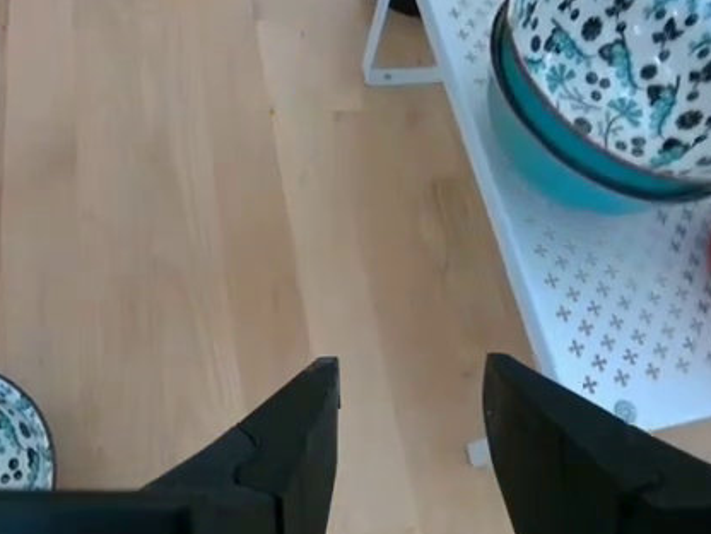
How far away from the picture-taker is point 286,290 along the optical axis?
36.5 cm

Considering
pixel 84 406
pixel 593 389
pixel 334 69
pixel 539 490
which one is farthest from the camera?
pixel 334 69

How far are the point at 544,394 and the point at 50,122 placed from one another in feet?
1.340

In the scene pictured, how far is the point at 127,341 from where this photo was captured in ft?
1.095

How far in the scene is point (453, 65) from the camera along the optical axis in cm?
29.1

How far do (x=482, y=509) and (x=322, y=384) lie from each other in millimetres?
282

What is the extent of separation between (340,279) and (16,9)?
0.329 meters

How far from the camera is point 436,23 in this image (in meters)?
0.300

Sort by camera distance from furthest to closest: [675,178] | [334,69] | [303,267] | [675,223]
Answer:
[334,69]
[303,267]
[675,223]
[675,178]

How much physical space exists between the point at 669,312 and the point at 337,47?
332mm

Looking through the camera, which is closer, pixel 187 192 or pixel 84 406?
pixel 84 406

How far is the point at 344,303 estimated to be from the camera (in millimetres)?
367

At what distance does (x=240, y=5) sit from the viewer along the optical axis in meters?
0.462

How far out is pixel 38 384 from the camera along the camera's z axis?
0.316m

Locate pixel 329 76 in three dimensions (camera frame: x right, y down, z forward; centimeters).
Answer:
(-2.1, -15.2, 44.6)

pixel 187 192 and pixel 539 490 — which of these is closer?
pixel 539 490

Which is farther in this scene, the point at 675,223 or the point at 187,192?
the point at 187,192

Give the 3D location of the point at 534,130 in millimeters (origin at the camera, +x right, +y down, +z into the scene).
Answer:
(69, -52, 214)

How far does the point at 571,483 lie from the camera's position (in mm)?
69

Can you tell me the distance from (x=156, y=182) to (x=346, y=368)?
18.3 cm

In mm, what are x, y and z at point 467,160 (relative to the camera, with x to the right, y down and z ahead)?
(87, -83, 434)

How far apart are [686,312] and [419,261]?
177 mm

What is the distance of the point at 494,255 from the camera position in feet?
1.311
